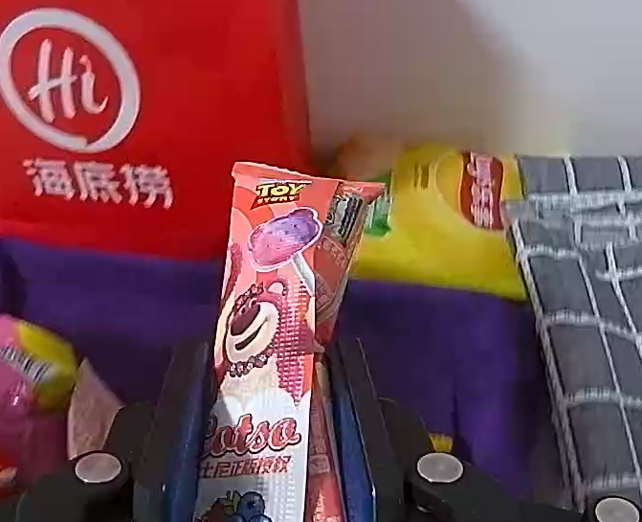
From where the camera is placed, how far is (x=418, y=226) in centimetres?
34.8

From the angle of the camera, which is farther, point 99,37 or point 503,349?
point 503,349

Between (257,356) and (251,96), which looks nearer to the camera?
(257,356)

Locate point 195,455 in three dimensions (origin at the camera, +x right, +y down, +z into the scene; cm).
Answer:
(-2.1, 3.3, 9.5)

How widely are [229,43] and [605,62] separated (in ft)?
0.864

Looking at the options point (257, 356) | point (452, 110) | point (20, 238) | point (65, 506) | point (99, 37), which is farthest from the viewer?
point (452, 110)

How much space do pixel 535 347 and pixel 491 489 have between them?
24.6 cm

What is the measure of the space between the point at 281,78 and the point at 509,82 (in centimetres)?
19.0

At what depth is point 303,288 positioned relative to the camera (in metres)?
0.113

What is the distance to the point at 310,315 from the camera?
11.0 centimetres

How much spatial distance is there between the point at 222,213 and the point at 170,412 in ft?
0.755

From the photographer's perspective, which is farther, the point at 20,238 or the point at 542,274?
the point at 20,238

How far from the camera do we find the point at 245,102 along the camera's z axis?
0.857ft

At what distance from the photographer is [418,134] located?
404 millimetres

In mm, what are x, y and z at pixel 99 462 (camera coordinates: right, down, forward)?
(-32, 31, 80)

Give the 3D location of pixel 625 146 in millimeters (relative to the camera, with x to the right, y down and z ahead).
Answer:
(232, -81, 400)

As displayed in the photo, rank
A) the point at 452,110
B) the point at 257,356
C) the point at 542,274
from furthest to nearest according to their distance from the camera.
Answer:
1. the point at 452,110
2. the point at 542,274
3. the point at 257,356

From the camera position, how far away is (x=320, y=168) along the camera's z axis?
422 millimetres

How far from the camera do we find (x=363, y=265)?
341mm

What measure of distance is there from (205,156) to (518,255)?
171 mm

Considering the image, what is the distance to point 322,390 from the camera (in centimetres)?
10.8

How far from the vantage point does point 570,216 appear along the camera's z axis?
13.12 inches

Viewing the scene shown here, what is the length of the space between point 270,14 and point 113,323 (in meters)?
0.214
